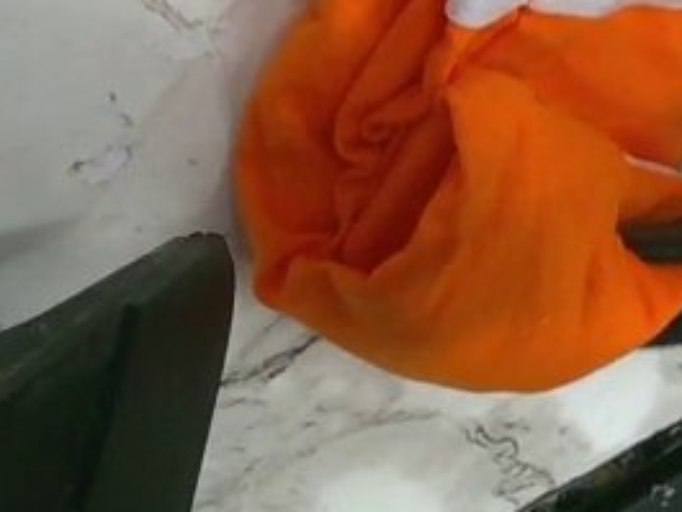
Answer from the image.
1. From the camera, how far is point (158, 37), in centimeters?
17 cm
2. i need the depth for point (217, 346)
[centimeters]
15 cm
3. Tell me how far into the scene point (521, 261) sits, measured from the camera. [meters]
0.17 m
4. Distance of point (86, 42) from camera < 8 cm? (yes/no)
no
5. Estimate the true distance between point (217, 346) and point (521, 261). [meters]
0.05 m
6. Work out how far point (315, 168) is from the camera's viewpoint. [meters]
0.18 m
